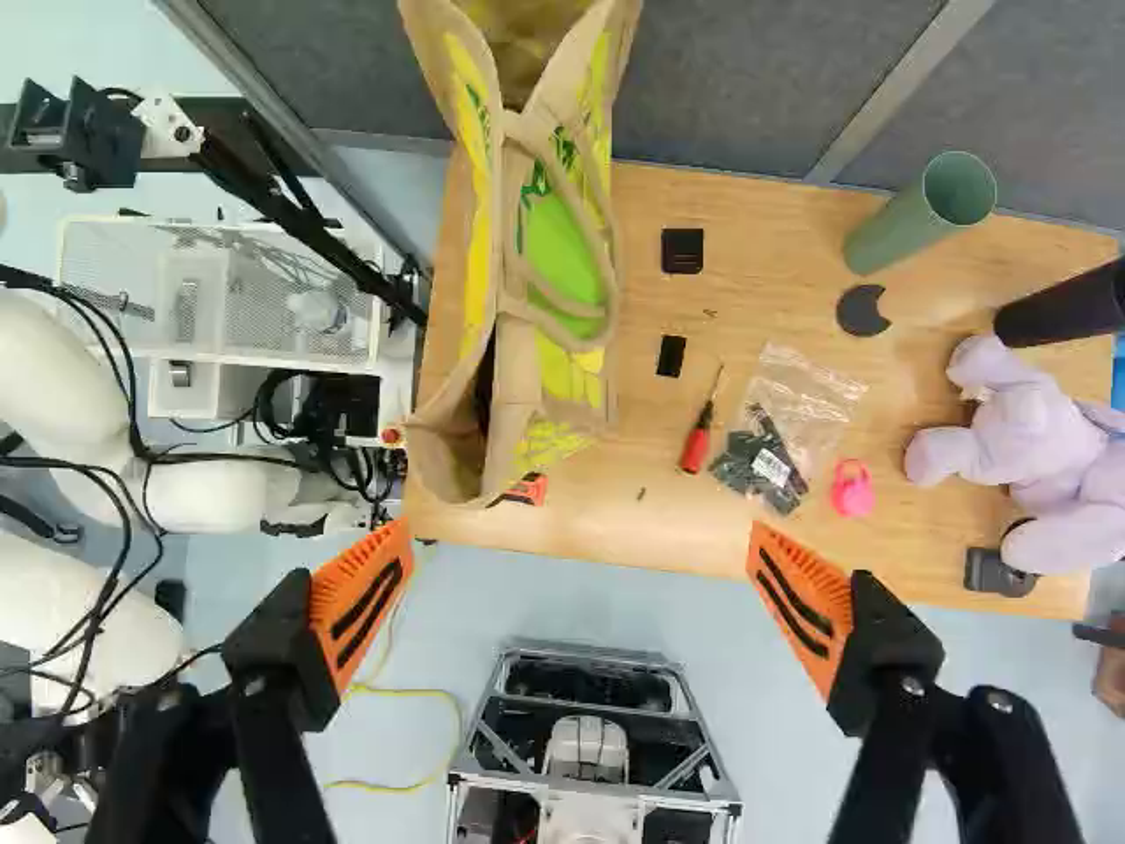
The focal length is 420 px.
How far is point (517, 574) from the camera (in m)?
1.286
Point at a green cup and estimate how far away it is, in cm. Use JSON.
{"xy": [951, 197], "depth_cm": 49.6}
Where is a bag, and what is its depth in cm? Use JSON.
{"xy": [524, 396], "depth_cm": 35.1}
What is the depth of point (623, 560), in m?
0.621
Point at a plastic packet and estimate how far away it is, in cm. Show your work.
Location: (795, 412)
Edge pixels: (751, 495), (816, 366)
Span in the image = sqrt((816 - 751)**2 + (495 - 366)**2) = 144 px
True span ~ 21.4 cm
Distance = focal length * true span / span in the image = 420 * 21.4 / 144 = 62.4 cm
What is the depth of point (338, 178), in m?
0.793
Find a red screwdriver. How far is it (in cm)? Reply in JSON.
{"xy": [696, 447], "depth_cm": 59.6}
